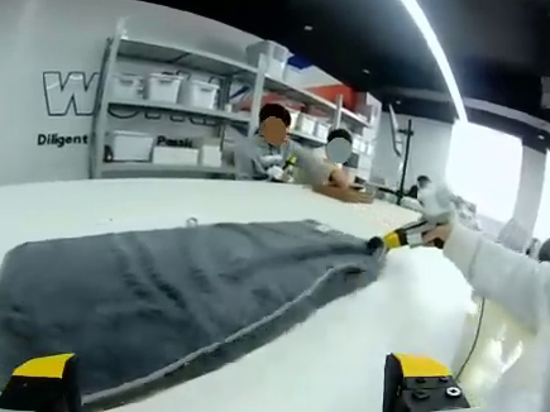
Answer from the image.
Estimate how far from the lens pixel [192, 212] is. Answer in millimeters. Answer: 631 millimeters
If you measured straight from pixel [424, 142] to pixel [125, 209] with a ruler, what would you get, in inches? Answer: 253.1 inches
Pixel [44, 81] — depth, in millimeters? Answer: 1600 millimeters
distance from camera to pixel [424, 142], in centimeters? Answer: 545.8 centimeters
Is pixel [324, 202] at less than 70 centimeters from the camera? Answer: No
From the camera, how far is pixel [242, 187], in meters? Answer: 1.211 meters
